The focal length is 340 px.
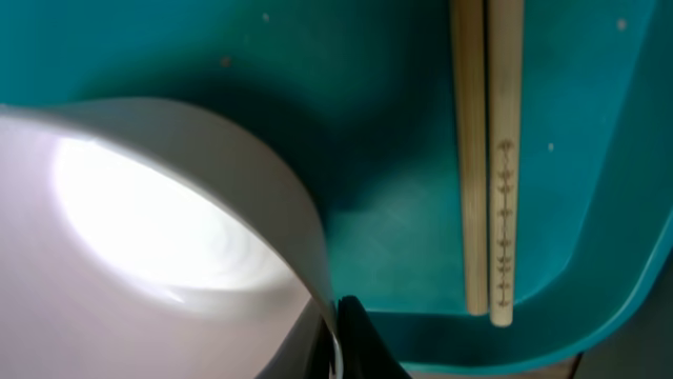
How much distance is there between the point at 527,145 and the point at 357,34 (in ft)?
0.190

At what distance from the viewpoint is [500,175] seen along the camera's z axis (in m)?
0.102

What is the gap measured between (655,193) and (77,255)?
0.185 meters

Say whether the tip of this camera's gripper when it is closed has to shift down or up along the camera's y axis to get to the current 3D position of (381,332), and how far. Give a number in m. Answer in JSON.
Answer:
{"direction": "down", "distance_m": 0.023}

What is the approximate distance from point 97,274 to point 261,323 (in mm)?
66

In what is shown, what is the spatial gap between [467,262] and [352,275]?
42mm

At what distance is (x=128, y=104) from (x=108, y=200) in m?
0.044

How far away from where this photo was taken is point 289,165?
0.112 m

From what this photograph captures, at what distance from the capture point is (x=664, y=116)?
0.082 metres

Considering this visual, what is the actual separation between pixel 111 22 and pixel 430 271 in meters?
0.129

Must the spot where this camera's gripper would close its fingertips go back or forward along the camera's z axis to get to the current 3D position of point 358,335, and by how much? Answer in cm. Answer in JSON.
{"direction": "back", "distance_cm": 2.6}

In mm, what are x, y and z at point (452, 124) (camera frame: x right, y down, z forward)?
(34, -18, 98)

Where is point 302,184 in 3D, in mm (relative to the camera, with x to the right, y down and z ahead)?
(-10, -1, 114)

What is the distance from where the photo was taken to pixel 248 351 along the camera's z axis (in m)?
0.131

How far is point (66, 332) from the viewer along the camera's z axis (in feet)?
0.398

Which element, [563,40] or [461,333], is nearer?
[563,40]

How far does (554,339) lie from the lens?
0.117 meters

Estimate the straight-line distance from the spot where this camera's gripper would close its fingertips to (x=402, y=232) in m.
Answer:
0.039

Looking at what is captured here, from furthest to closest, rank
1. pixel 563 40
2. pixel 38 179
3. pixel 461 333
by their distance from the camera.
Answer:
1. pixel 461 333
2. pixel 38 179
3. pixel 563 40

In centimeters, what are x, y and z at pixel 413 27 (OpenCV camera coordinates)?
(2.1, -4.1, 8.7)

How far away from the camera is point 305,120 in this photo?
0.104 metres

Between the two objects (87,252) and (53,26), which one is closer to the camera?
(53,26)

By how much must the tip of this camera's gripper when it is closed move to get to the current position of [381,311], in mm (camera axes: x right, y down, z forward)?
(20, 16, 45)

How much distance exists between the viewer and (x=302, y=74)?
3.81 inches

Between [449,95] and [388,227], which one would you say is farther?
[388,227]

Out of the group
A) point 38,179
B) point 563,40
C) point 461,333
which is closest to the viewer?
point 563,40

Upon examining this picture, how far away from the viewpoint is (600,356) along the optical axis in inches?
4.88
